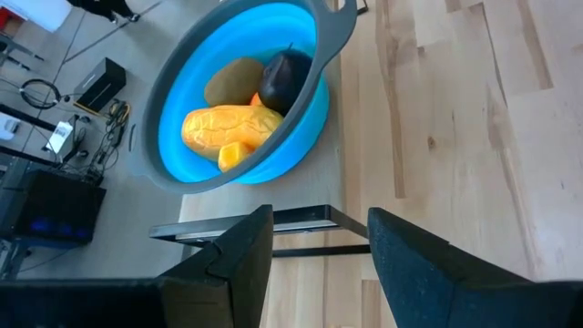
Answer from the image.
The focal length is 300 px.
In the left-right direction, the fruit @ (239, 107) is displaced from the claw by 5.9 centimeters to the left.
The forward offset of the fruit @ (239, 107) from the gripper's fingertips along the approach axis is 16.3 centimeters.
